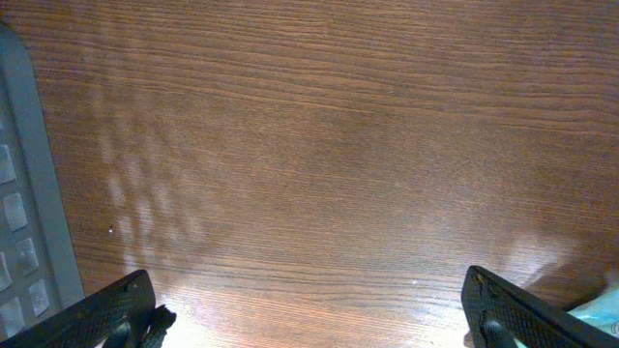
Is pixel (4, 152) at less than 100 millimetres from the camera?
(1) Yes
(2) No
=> 2
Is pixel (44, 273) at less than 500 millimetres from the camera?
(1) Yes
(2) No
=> 1
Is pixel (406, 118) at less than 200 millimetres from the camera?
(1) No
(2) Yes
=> 1
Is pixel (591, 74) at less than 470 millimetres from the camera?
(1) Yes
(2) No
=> 1
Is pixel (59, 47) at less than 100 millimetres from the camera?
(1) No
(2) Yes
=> 1
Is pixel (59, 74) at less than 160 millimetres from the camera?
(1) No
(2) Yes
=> 1
